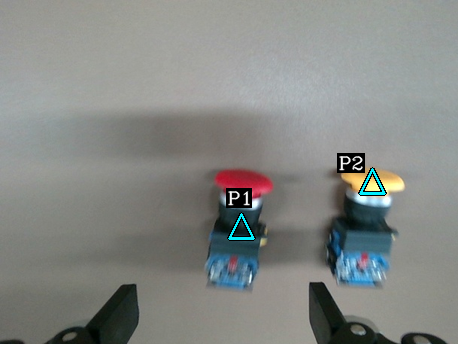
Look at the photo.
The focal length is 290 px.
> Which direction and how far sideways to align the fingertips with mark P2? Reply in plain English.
The side-to-side move that centers the gripper on mark P2 is 9.3 centimeters right.
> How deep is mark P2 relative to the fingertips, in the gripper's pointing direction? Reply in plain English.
Along the tool axis, mark P2 sits beyond the tool tip by 2.4 centimeters.
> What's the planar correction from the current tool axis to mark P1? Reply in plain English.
Pointing the fingers straight at mark P1 calls for a shift of 1.0 centimeters right and 2.7 centimeters up.
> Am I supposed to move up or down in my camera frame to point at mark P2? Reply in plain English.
In the camera picture, the jaws need to travel toward mark P2 by going up.
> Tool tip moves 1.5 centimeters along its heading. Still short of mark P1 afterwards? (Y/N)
Y
